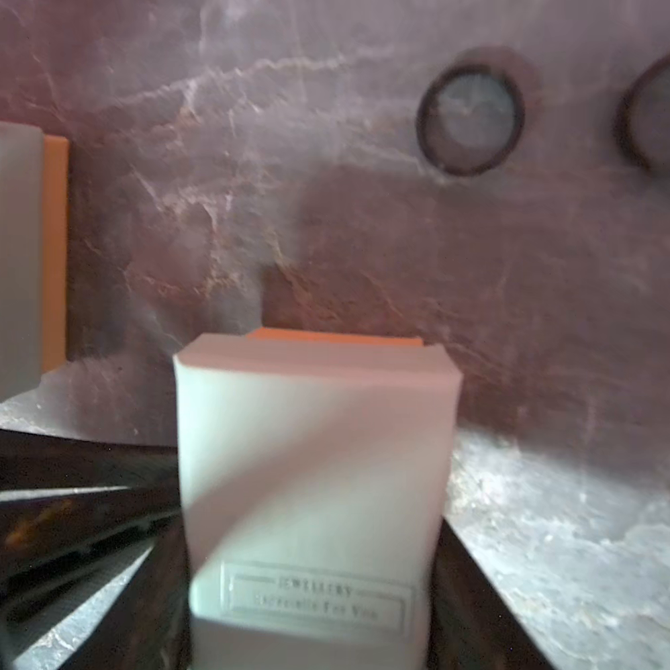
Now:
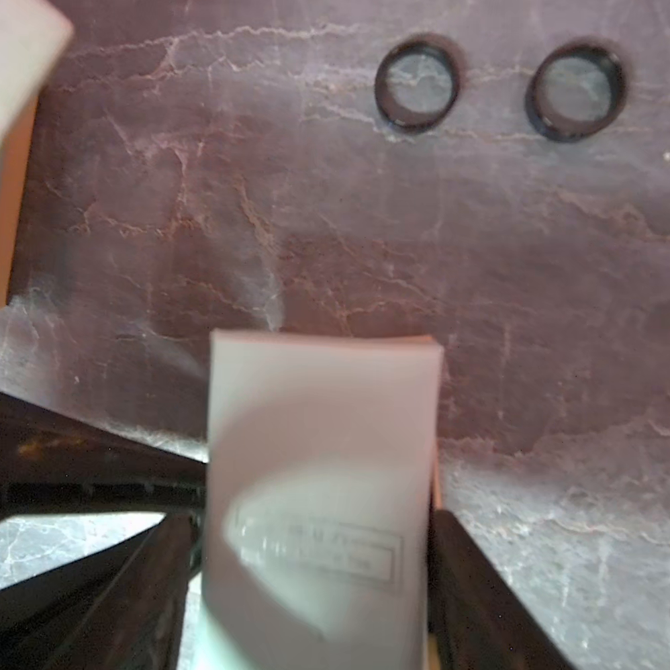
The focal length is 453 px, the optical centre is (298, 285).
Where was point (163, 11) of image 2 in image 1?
[177, 52]
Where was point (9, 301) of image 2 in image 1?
[68, 357]
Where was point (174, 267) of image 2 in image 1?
[214, 326]
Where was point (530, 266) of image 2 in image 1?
[621, 330]
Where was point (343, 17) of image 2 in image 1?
[376, 37]
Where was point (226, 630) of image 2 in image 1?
moved
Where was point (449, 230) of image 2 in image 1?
[515, 288]
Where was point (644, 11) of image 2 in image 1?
out of view
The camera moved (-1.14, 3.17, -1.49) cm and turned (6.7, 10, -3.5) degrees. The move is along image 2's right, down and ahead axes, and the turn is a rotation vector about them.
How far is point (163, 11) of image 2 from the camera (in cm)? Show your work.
In image 1: (177, 52)
Lens distortion: small, but non-square pixels can throw off triangulation
Depth ≈ 14.7 cm
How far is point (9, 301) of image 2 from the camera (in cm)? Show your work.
In image 1: (68, 357)
Lens distortion: small
Corrected for the turn = (68, 357) rotated by (-6.7, -10, 3.5) degrees = (-57, 406)
Parallax in y = 406 - 301 = 105 px
Pixels from centre = 406 - 285 = 121 px
Depth = (focal length · move down - pixels from centre · move ahead) / parallax = (453 · 3.17 - 121 · (-1.49)) / 105 = (1436.01 - (-180.29)) / 105 = 1616.3 / 105 = 15.4 cm
